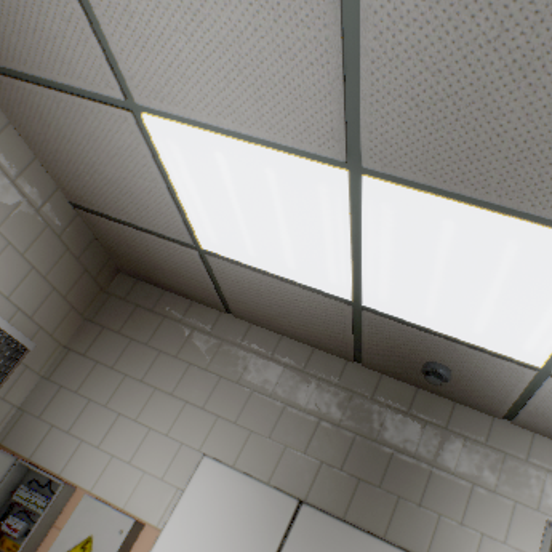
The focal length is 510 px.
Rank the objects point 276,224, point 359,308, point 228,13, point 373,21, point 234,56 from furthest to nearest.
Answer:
point 359,308, point 276,224, point 234,56, point 228,13, point 373,21

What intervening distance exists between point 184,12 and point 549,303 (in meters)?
1.69

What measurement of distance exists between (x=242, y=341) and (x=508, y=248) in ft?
7.12

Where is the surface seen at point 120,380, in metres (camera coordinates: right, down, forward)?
(-1.05, 0.74, 3.60)

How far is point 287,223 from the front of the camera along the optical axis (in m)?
2.42

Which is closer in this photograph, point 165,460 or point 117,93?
point 117,93

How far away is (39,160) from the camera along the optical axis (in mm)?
3154

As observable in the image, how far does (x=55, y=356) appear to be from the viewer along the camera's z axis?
12.4ft

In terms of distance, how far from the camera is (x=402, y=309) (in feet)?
8.34

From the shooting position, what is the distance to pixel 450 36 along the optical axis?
4.41 ft

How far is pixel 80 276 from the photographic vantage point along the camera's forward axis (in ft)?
12.4

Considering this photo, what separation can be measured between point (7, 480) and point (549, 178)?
3347 millimetres

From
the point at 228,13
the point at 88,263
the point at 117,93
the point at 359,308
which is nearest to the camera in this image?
the point at 228,13

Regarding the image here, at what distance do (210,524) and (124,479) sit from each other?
878 mm

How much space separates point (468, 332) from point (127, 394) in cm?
231

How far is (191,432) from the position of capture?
3.31m

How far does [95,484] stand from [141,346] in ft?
3.14

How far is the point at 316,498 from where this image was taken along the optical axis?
2.96 m

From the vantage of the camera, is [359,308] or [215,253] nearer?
[359,308]

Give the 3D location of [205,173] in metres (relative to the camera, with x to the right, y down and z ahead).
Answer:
(-0.31, -0.45, 2.42)

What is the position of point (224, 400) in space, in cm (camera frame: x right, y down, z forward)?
(-33, 85, 340)

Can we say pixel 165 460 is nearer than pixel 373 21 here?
No

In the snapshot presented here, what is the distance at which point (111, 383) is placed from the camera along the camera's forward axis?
11.8 ft
